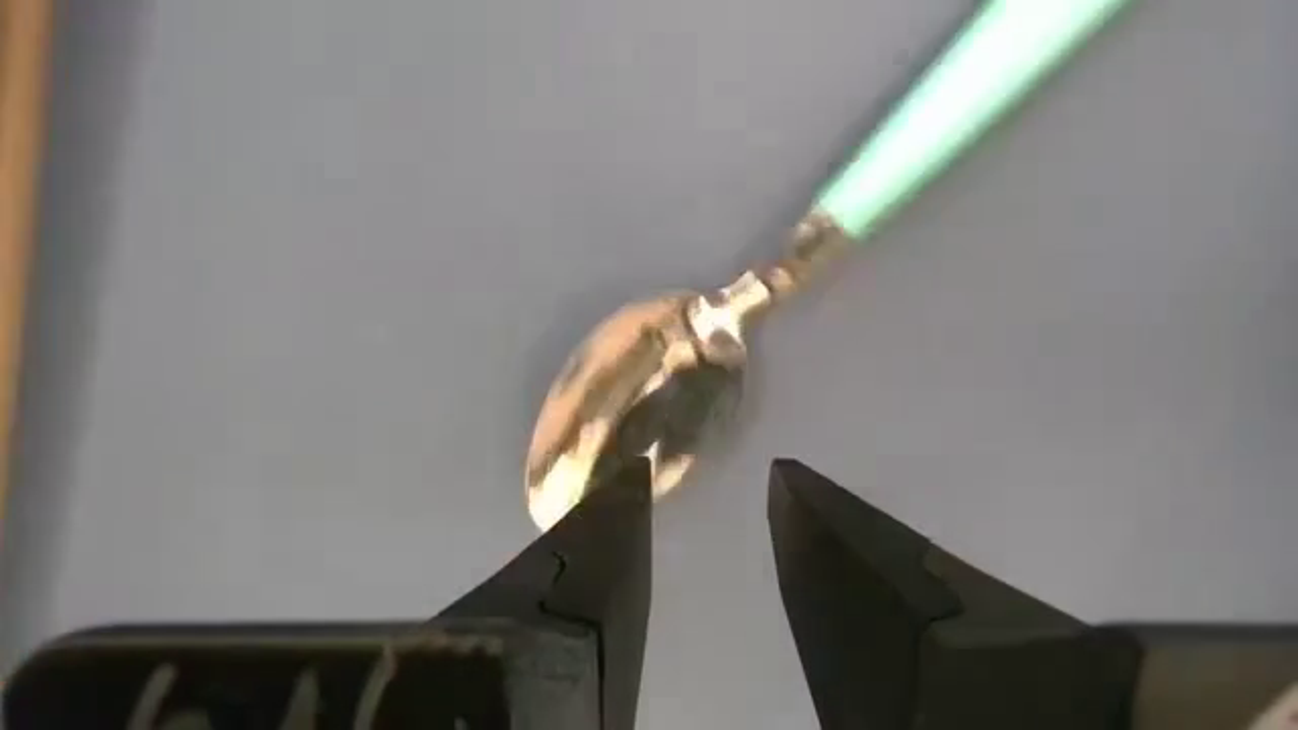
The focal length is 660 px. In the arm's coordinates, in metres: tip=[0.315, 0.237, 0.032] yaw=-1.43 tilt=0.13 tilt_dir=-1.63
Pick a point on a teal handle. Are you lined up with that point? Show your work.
Teal handle: at (1021, 37)
Spot straight below the gripper: (683, 406)
Offset right in the picture ≈ 0.065 m
Offset up in the picture ≈ 0.072 m
Picture right, in the arm's axes = (cos(yaw), sin(yaw)) = (cos(-1.43), sin(-1.43)) = (0.140, -0.990)
Picture up, in the arm's axes = (-sin(yaw), cos(yaw)) = (0.990, 0.140)
Move = offset right × picture right + offset up × picture up = 0.065 × (0.140, -0.990) + 0.072 × (0.990, 0.140) = (0.080, -0.054) m
Target = tip + move = (0.315, 0.237) + (0.080, -0.054) = (0.395, 0.183) m
Distance to move = √(0.080² + (-0.054)²) = 0.097 m
Lined up (within 0.02 m)? 0.097 ≥ 0.02, so no
